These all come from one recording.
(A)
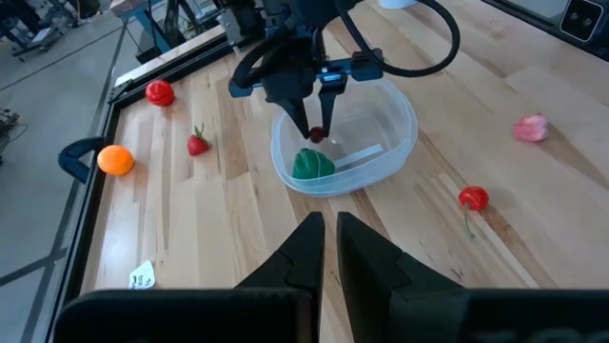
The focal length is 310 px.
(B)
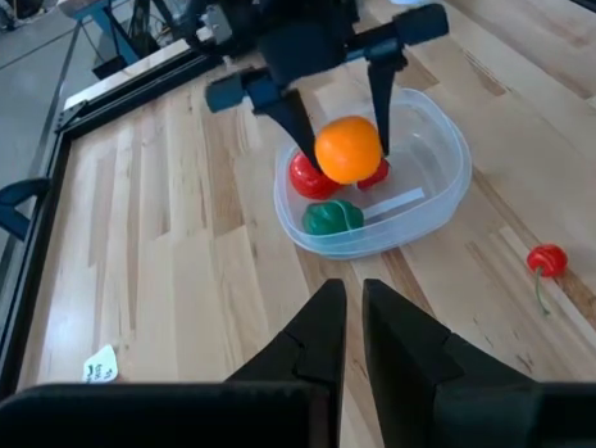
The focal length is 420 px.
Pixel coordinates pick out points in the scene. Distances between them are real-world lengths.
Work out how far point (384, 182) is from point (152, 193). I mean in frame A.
approx 35.7 centimeters

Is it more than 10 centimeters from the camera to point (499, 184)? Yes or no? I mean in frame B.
yes

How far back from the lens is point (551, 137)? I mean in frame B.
36.0 centimeters or so.

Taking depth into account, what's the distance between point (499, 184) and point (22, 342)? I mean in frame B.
Around 50.7 centimeters, point to point.

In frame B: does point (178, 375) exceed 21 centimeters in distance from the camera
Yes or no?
yes

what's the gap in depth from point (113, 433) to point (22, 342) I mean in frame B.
Point (22, 342) is farther by 41.8 centimeters.

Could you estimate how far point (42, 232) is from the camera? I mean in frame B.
56.4 centimeters from the camera.

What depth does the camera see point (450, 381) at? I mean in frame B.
Close to 5.7 centimeters.

